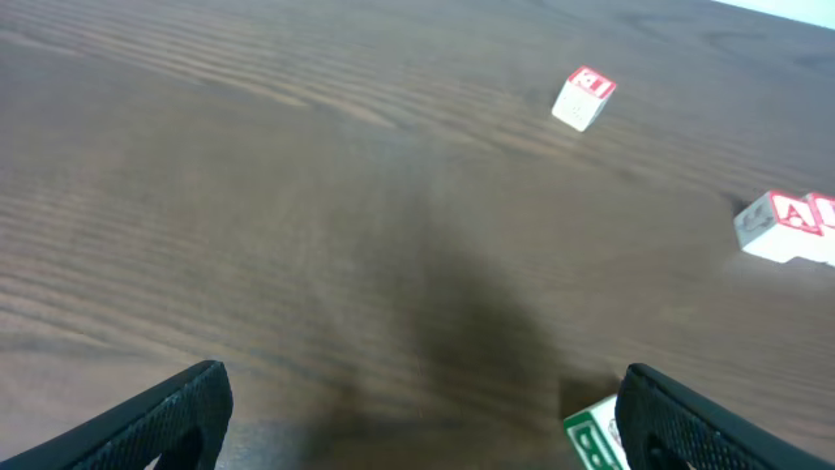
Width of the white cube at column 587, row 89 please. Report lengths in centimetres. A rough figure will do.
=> 3 cm, roughly.
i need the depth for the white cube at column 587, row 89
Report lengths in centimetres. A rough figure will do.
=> Approximately 30 cm.
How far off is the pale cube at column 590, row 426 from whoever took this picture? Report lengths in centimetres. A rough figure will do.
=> About 18 cm.
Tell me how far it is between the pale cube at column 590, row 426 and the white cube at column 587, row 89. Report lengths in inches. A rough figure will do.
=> Close to 9 in.
